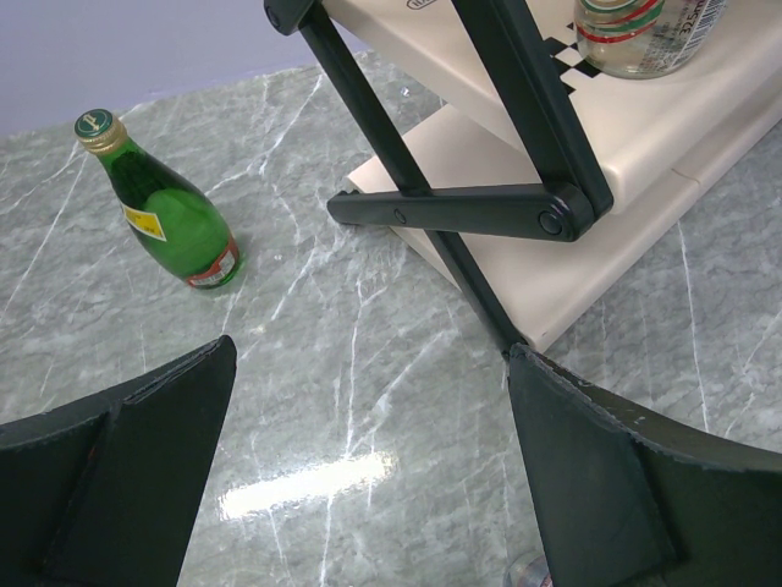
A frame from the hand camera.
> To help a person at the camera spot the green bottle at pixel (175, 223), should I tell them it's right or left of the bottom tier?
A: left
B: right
A
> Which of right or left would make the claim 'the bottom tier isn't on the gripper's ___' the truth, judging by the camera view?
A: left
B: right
A
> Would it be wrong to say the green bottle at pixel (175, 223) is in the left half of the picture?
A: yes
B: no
B
